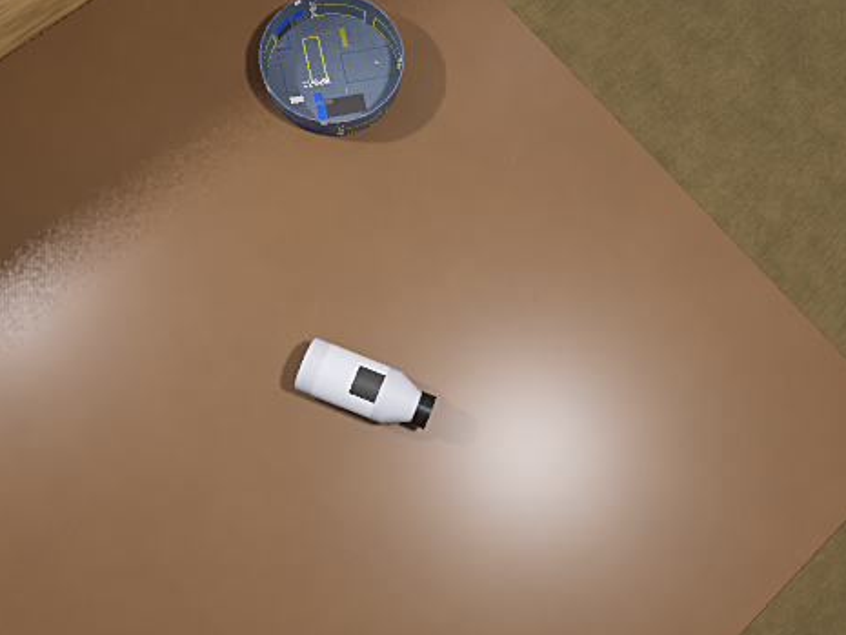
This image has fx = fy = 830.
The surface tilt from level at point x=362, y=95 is 0°.
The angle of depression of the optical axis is 78°.
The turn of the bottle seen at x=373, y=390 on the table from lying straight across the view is 21°.
